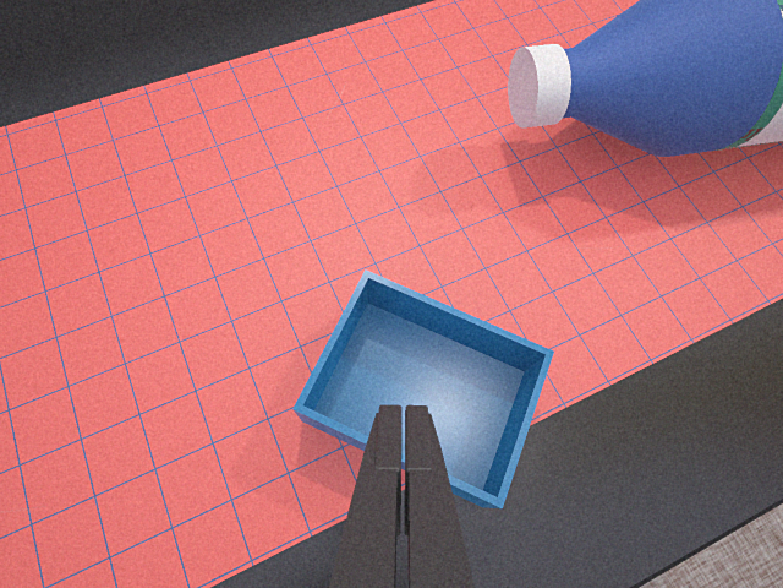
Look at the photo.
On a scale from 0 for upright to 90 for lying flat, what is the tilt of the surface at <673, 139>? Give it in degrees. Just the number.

7

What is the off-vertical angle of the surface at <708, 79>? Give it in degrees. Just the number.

36

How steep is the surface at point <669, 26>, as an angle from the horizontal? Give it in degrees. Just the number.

28

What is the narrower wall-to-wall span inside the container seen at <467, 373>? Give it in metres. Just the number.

0.048

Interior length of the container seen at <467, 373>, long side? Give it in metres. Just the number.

0.065

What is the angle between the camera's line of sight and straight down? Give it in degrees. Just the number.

22

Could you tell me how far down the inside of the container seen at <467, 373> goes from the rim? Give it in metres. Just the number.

0.024

